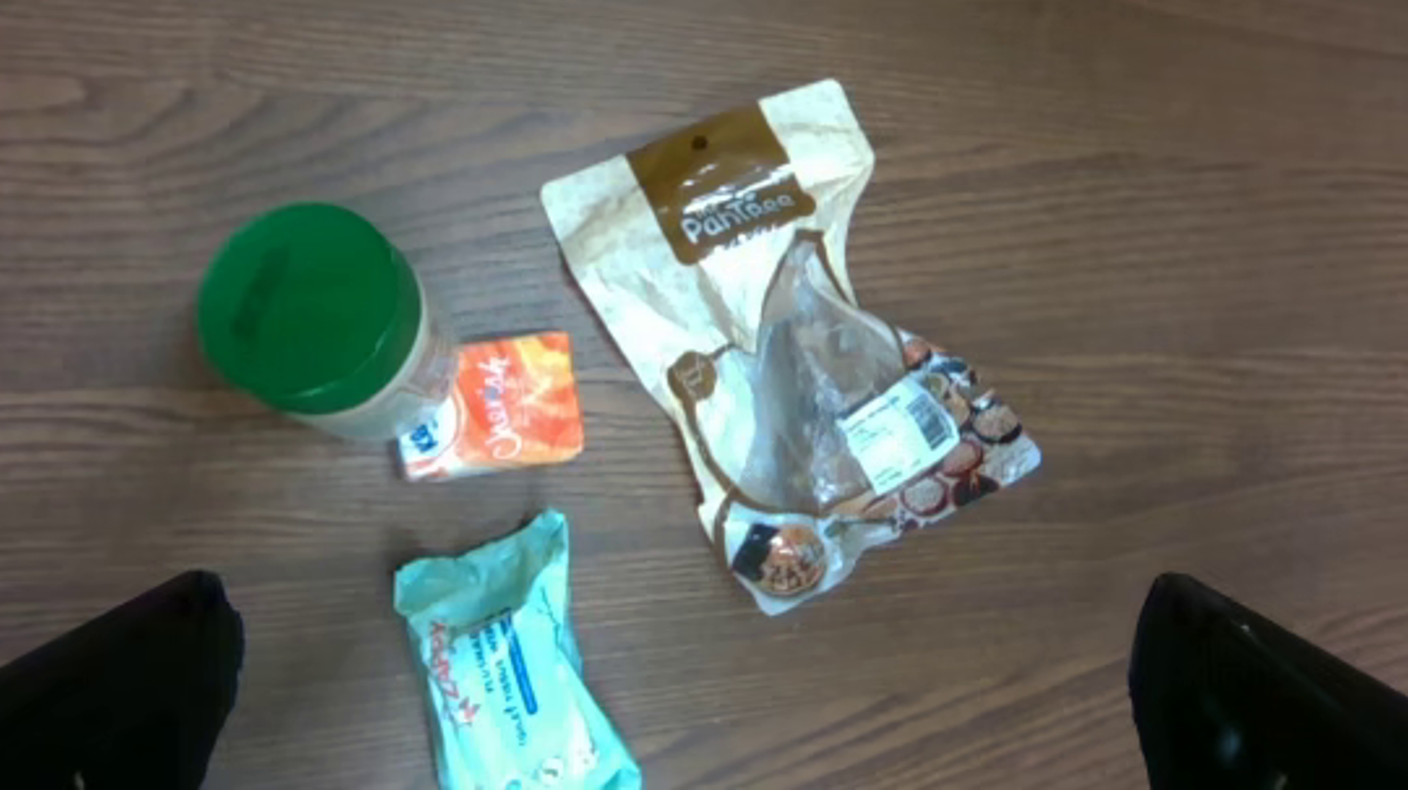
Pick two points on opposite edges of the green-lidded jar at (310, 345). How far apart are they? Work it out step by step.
True size ≈ 6.1 cm
Edge pixels: (258, 398), (400, 256)
Size in pixels = √((400 − 258)² + (398 − 256)²) = 201 px
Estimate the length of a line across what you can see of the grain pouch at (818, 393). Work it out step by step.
True size ≈ 21.2 cm
Edge pixels: (678, 135), (896, 535)
Size in pixels = √((896 − 678)² + (535 − 135)²) = 456 px
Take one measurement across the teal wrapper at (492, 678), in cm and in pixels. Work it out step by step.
True size ≈ 5.9 cm
Edge pixels: (429, 697), (576, 653)
Size in pixels = √((576 − 429)² + (697 − 653)²) = 153 px
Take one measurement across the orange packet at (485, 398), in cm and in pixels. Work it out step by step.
True size ≈ 5.3 cm
Edge pixels: (477, 342), (496, 471)
Size in pixels = √((496 − 477)² + (471 − 342)²) = 130 px
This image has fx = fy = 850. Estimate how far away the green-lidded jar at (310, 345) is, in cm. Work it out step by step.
Distance from the camera = focal length × true size / size in pixels = 850 × 6.1 / 201 = 25.8 cm
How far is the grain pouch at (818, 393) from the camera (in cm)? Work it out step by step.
Distance from the camera = focal length × true size / size in pixels = 850 × 21.2 / 456 = 39.5 cm
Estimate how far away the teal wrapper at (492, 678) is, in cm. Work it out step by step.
Distance from the camera = focal length × true size / size in pixels = 850 × 5.9 / 153 = 32.8 cm
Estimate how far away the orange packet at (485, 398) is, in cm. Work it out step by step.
Distance from the camera = focal length × true size / size in pixels = 850 × 5.3 / 130 = 34.7 cm
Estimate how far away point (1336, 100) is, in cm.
56.3
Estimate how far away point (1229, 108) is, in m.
0.530
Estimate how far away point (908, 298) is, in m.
0.440
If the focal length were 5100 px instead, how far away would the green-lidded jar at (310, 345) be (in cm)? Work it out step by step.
Distance from the camera = focal length × true size / size in pixels = 5100 × 6.1 / 201 = 154.8 cm
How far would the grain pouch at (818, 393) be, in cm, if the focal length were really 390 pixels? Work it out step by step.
Distance from the camera = focal length × true size / size in pixels = 390 × 21.2 / 456 = 18.1 cm
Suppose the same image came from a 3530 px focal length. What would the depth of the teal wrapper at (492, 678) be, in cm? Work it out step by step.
Distance from the camera = focal length × true size / size in pixels = 3530 × 5.9 / 153 = 136.1 cm
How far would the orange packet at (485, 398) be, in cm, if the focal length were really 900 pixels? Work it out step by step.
Distance from the camera = focal length × true size / size in pixels = 900 × 5.3 / 130 = 36.7 cm
